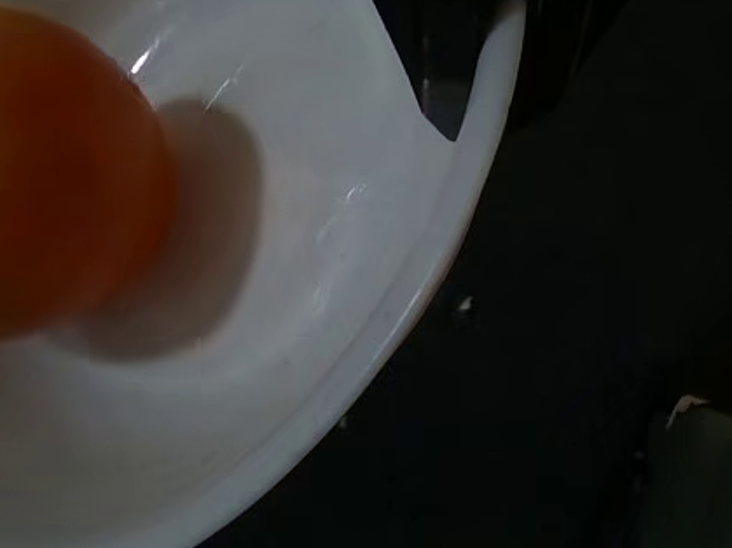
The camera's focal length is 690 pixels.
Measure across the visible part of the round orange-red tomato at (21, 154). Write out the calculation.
Actual size ≈ 5.8 cm
Edge pixels: (21, 11), (21, 334)
Apparent size = 334 - 11 = 323 px
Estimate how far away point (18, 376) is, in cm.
14.0
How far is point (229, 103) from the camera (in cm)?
14.9
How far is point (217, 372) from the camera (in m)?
0.13
